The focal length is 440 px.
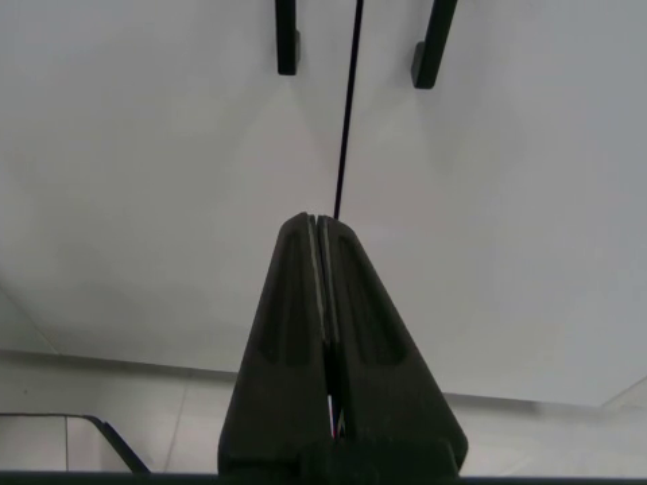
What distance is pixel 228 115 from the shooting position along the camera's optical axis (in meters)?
0.285

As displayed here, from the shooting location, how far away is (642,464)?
0.624 meters

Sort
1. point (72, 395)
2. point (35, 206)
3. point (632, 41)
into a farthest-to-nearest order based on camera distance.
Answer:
point (72, 395)
point (35, 206)
point (632, 41)

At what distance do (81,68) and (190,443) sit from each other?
509 mm

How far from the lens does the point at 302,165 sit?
12.39 inches

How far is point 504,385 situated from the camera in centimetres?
58.4

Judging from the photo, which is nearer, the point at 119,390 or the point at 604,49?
the point at 604,49

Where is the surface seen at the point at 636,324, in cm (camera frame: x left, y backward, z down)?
(-30.6, -45.7, 8.0)

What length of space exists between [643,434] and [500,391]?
224mm

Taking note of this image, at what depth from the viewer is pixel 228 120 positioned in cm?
28.8

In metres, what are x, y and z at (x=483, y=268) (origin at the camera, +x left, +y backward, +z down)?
(-0.138, -0.397, 0.023)

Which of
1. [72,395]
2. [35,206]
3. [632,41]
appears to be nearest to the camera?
[632,41]

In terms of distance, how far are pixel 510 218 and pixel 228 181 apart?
0.217 m

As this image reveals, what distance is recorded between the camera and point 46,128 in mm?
297

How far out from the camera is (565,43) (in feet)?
0.799

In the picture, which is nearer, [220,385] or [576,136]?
[576,136]

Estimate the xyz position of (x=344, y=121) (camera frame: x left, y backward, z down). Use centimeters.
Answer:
(-1.3, -28.5, -7.8)

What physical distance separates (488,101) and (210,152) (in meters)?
0.184

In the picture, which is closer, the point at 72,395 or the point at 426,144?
the point at 426,144

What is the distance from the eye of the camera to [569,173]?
12.32 inches

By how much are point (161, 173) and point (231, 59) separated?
113 millimetres

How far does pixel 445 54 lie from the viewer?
249mm

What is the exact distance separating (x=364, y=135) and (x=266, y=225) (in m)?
0.120
